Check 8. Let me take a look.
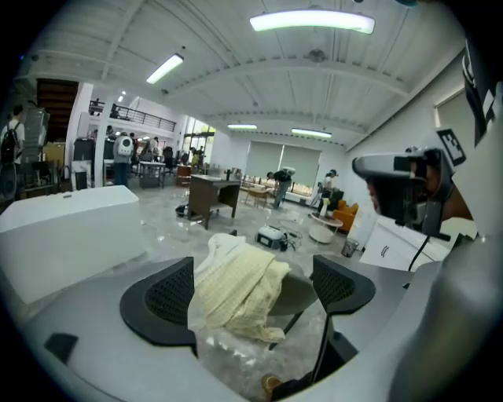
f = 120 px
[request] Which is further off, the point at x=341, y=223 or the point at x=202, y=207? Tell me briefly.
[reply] I think the point at x=341, y=223.
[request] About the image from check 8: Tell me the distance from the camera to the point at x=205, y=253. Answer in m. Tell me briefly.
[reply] 1.19 metres or so.
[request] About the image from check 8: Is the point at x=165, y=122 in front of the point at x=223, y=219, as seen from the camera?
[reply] No
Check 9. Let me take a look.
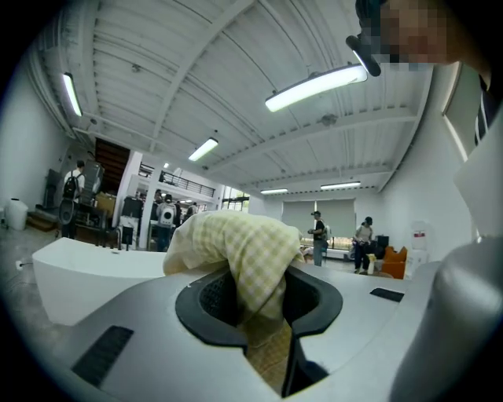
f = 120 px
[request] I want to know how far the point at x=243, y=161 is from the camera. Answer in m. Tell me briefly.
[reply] 3.29 metres.
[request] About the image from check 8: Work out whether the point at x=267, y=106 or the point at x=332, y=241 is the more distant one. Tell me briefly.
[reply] It's the point at x=267, y=106.
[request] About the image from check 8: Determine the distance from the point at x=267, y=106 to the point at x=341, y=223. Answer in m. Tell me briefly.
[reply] About 3.37 metres apart.
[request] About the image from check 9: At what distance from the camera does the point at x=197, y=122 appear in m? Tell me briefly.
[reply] It's about 1.92 metres away.
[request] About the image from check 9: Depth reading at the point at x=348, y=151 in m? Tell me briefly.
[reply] Around 2.15 metres.
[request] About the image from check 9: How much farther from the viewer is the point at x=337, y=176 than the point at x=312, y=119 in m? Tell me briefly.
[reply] The gap is 1.34 metres.
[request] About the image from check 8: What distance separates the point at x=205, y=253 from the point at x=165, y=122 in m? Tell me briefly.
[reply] I get 6.68 metres.
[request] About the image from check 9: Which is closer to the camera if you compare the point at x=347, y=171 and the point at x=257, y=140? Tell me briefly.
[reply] the point at x=257, y=140
